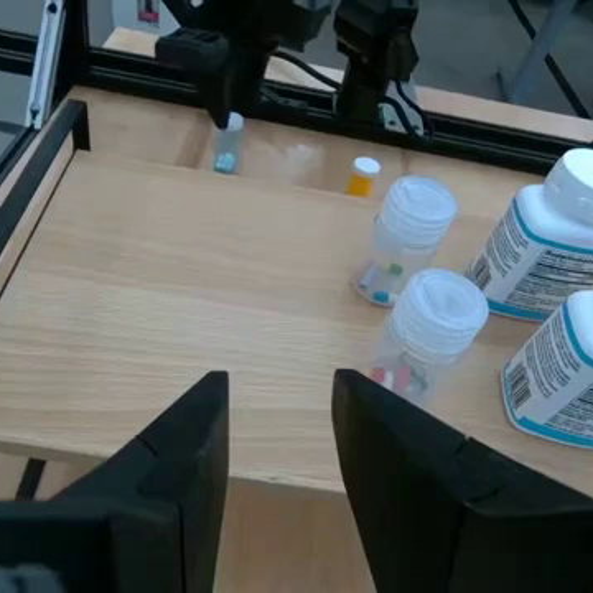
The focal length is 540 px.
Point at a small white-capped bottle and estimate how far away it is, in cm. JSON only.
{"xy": [417, 213], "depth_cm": 23.7}
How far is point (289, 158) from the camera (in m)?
0.612
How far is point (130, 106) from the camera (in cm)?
64.6
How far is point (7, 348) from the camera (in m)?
0.230
